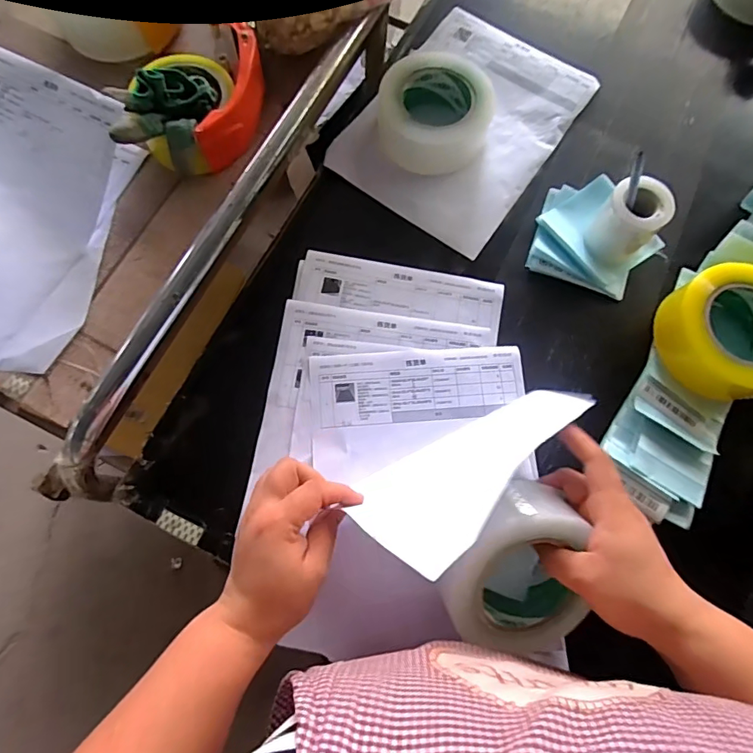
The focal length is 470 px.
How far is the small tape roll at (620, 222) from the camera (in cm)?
47.0
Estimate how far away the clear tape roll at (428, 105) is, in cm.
51.7
